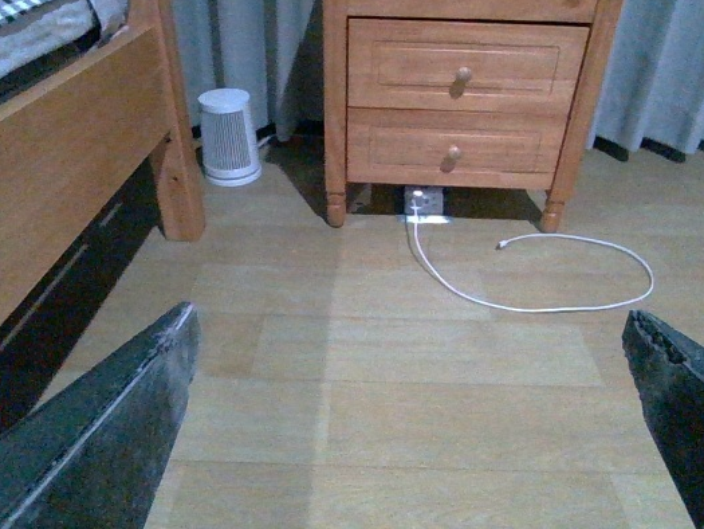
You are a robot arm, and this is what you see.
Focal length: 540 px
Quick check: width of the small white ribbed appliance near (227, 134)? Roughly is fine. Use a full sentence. In reality, the small white ribbed appliance near (227, 134) is 11 centimetres wide.
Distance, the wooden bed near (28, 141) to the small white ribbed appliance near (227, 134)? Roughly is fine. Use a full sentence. The straight-line distance between the wooden bed near (28, 141) and the small white ribbed appliance near (227, 134) is 62 centimetres.
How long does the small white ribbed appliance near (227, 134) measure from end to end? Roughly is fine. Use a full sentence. From one end to the other, the small white ribbed appliance near (227, 134) is roughly 21 centimetres.
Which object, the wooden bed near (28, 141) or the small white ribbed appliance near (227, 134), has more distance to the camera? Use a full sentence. Comparing the wooden bed near (28, 141) with the small white ribbed appliance near (227, 134), the object at greater depth is the small white ribbed appliance.
